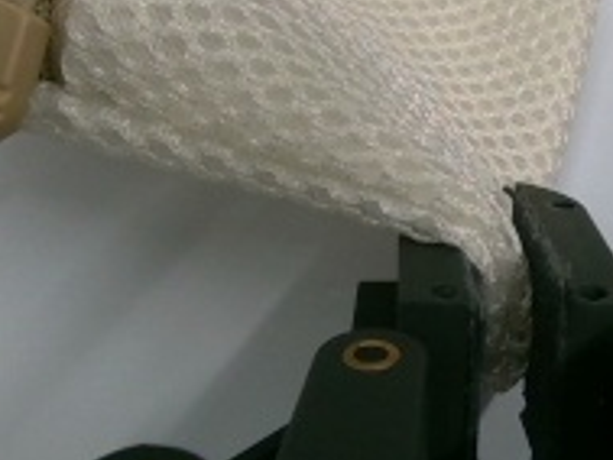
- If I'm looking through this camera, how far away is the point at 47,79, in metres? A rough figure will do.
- 0.10 metres
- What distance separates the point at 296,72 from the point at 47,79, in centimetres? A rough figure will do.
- 3 centimetres
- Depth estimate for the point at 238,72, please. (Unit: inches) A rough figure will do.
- 4 inches
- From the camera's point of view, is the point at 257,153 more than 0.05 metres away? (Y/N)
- Y
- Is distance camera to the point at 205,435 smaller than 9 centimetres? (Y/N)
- N
